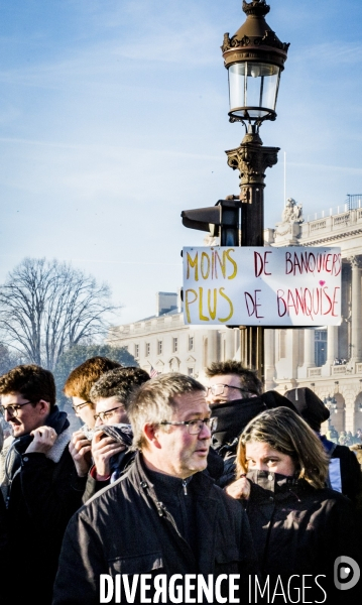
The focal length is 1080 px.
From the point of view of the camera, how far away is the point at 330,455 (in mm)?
4742

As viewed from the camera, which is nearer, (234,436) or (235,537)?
(235,537)

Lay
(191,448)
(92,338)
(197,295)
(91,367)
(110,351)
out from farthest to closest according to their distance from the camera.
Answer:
(110,351)
(92,338)
(197,295)
(91,367)
(191,448)

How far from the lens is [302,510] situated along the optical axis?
3.94 meters

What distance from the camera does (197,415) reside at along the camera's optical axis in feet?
10.8

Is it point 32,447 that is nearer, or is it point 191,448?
point 191,448

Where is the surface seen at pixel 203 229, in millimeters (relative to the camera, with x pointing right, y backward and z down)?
(135, -6566, -445)

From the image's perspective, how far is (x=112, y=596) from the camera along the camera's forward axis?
302cm

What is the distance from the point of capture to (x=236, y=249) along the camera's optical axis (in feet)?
19.9

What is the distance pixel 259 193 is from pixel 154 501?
11.0 feet

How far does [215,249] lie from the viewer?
607 centimetres

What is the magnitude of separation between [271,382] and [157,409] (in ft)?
240

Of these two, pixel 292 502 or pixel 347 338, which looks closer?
pixel 292 502

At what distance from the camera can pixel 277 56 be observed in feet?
20.7

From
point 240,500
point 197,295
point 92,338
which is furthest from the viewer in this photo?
point 92,338

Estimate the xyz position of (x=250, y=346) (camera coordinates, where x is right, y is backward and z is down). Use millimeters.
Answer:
(392, -6074, 247)

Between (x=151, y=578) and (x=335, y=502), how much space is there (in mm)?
1099

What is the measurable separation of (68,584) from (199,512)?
44 centimetres

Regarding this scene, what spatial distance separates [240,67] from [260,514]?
3143 mm

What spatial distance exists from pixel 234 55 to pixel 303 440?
2.98m

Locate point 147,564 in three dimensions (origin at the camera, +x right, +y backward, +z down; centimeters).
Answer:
(-10, -308, 75)

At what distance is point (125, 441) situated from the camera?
12.2 ft

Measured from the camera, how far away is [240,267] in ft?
19.9
